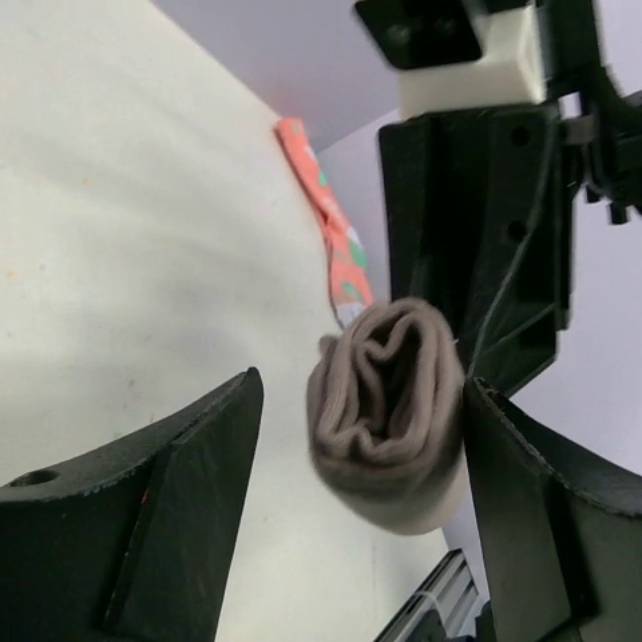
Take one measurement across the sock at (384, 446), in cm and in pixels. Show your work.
Actual span ~ 6.2 cm
Endpoints: (383, 527), (387, 301)
Span in the image = sqrt((387 - 383)**2 + (527 - 301)**2) = 226 px
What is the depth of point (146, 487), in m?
0.08
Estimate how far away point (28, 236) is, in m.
0.31
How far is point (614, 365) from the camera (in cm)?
72.7
